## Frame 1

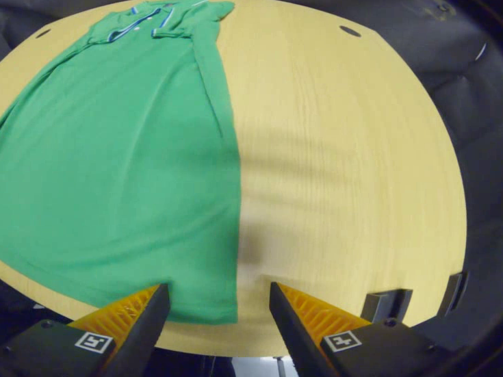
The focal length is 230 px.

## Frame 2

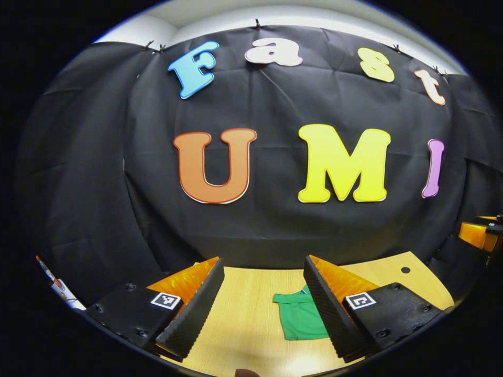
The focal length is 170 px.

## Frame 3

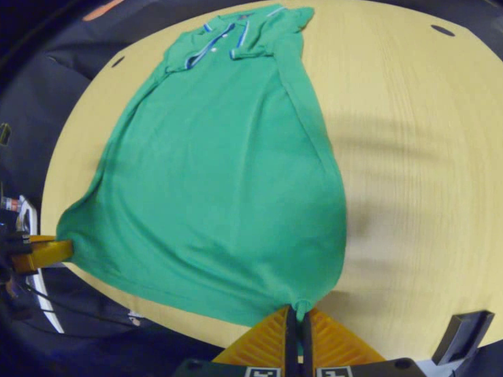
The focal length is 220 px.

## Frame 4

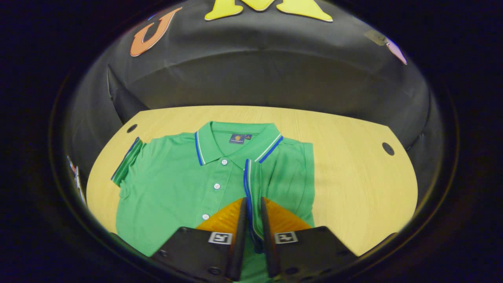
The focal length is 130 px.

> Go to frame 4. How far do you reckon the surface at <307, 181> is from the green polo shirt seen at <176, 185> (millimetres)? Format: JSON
{"result_mm": 200}
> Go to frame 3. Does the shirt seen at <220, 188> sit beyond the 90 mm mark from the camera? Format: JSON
{"result": true}
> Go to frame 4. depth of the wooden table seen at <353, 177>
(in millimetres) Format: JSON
{"result_mm": 162}
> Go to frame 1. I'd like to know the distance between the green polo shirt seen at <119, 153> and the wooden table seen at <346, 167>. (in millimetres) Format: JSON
{"result_mm": 204}
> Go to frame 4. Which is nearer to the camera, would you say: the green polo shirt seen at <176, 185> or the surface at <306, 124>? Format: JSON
{"result": "green polo shirt seen at <176, 185>"}
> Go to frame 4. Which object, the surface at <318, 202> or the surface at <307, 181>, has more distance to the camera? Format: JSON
{"result": "surface at <307, 181>"}
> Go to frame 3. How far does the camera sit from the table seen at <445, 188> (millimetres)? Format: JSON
{"result_mm": 141}
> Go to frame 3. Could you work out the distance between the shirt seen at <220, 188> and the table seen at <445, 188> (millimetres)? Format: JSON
{"result_mm": 212}
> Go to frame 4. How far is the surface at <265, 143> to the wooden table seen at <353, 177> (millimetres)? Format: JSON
{"result_mm": 183}
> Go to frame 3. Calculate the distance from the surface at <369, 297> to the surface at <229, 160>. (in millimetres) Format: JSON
{"result_mm": 193}
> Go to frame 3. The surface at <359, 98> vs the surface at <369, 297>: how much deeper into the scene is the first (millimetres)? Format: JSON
{"result_mm": 45}
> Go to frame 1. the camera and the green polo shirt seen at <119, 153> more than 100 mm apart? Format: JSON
{"result": true}
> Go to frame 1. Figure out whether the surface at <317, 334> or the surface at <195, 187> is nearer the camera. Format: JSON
{"result": "surface at <317, 334>"}
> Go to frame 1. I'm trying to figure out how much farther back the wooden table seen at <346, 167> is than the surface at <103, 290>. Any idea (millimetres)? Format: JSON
{"result_mm": 69}
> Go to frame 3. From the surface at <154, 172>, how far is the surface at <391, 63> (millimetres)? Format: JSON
{"result_mm": 322}
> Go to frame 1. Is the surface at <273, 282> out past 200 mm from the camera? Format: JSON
{"result": false}
